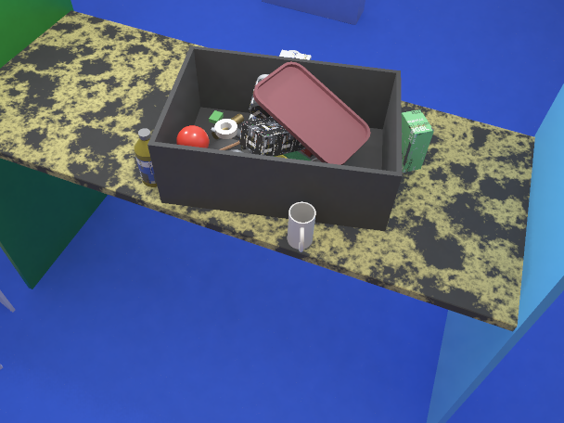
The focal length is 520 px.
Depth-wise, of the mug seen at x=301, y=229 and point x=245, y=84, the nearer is the mug seen at x=301, y=229.
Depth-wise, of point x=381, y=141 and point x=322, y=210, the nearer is point x=322, y=210.
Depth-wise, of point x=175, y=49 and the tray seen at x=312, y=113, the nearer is the tray seen at x=312, y=113.
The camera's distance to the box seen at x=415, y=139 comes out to 1.40 metres.
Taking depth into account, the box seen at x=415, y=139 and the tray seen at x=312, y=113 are 0.29 metres apart.
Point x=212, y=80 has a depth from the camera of 1.55 metres.
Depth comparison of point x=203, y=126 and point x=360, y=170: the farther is point x=203, y=126.
